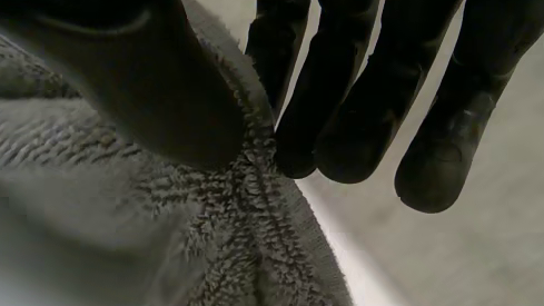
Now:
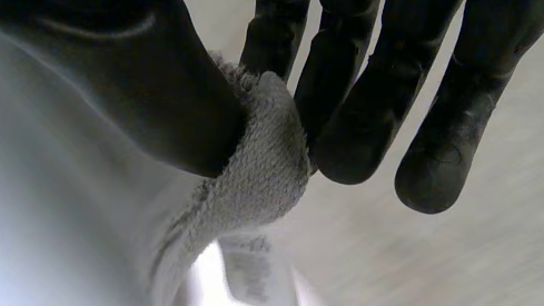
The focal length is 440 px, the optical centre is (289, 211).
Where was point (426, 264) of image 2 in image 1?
[533, 289]
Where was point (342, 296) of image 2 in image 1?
out of view
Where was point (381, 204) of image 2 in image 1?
[488, 231]
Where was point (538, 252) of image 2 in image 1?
out of view
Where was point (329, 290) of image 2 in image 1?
out of view
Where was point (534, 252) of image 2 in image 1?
out of view
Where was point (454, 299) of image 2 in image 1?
out of view
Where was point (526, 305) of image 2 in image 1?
out of view
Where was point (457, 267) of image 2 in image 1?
out of view
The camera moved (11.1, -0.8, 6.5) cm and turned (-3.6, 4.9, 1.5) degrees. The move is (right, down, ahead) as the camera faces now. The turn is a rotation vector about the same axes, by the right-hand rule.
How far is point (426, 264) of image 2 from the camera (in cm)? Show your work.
Match in image 1: (533, 289)
Lens distortion: small
Without the rotation = (533, 289) rotated by (3.6, -4.9, -1.5) degrees = (486, 253)
Disparity in x = 486 - 426 = 60 px
Pixels from centre = 486 - 289 = 197 px
Depth = (focal length × move right - pixels from centre × move ahead) / disparity = (440 × 11.1 - 197 × 6.5) / 60 = (4884 - 1280.5) / 60 = 3603.5 / 60 = 60.1 cm
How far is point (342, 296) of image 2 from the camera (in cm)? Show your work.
Match in image 1: out of view, so can't triangulate
Depth by eye ≈ 64.2 cm
